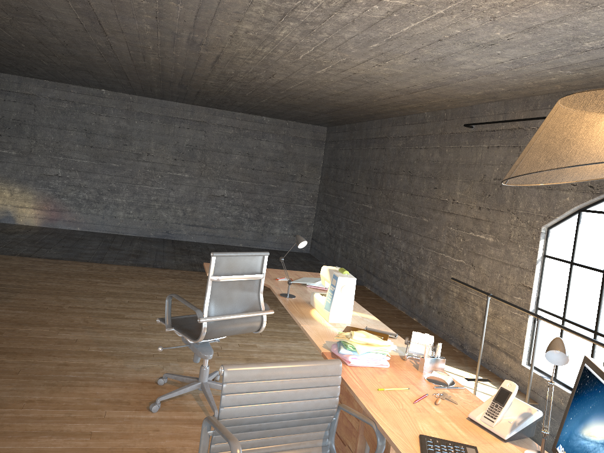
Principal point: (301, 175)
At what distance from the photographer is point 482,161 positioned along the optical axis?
5279mm

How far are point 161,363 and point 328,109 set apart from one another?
4713 mm

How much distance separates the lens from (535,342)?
3.41 m

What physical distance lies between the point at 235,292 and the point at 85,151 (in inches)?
285

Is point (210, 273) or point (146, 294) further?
point (146, 294)

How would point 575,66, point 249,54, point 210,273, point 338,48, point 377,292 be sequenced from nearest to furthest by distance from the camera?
point 210,273 < point 575,66 < point 338,48 < point 249,54 < point 377,292

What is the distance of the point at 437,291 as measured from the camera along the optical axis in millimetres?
5775

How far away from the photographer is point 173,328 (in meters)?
3.23

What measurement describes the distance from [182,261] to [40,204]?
10.5 feet

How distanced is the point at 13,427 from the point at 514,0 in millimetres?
3360

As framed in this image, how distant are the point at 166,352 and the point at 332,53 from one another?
2695mm

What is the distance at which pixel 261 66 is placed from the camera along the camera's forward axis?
5.10 metres

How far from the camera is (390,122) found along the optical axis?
7598mm

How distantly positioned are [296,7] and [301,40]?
76 centimetres

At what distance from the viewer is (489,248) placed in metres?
4.98

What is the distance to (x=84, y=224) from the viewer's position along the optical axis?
9507 millimetres

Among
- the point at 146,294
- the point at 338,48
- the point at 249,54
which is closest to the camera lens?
the point at 338,48

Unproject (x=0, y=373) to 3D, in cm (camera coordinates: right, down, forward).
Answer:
(-193, 127, 334)

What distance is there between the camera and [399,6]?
9.26 ft

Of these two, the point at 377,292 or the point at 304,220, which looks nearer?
the point at 377,292

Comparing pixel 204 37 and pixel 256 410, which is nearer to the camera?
pixel 256 410

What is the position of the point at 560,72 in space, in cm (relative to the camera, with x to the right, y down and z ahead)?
(184, -74, 371)

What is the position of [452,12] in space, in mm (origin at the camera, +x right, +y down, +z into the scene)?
(804, -877, 2788)
